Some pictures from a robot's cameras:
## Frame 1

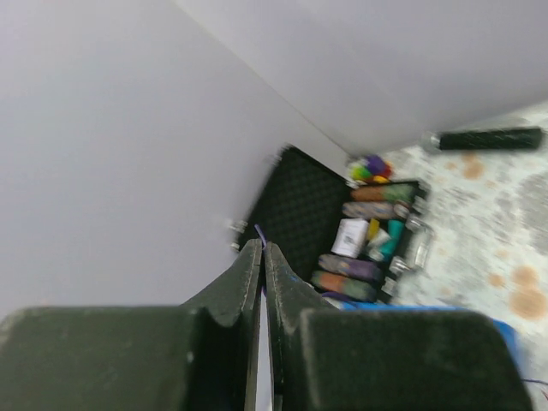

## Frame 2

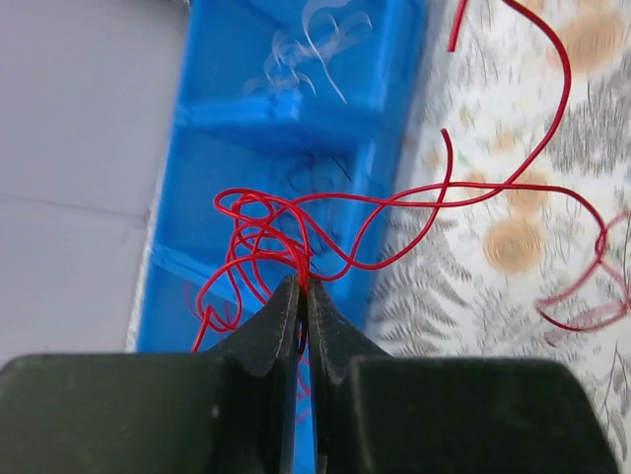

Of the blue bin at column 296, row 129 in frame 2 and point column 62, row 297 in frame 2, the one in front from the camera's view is the blue bin at column 296, row 129 in frame 2.
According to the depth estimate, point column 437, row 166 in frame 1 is 0.735 meters from the camera.
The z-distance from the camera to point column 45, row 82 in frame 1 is 0.600 meters.
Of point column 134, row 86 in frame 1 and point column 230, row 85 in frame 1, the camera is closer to point column 134, row 86 in frame 1.
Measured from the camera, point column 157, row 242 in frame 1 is 0.689 meters away.
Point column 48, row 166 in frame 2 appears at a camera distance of 0.582 meters.
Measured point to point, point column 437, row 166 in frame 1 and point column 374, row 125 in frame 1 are 0.209 meters apart.
